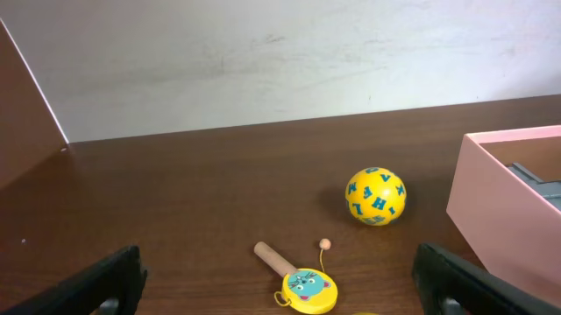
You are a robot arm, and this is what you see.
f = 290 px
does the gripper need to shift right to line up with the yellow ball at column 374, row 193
Yes
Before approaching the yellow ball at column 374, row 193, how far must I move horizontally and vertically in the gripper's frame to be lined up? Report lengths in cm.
right by 10.2, down by 10.1
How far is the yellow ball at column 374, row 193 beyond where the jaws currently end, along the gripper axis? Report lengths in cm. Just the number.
19.4
